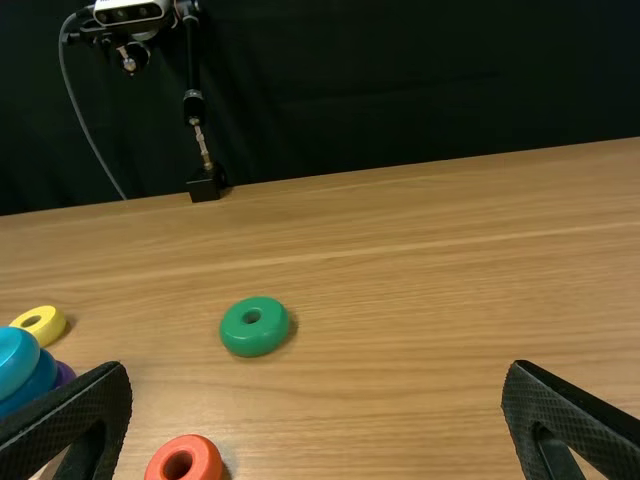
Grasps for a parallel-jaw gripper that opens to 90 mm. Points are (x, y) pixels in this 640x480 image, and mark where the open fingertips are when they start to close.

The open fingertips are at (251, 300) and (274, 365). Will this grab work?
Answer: Yes

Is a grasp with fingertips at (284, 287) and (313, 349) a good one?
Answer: No

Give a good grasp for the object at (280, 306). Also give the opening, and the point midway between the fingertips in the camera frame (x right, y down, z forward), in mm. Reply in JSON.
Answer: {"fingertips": [[210, 347], [300, 316]], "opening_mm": 79, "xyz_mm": [-48, 76, 329]}

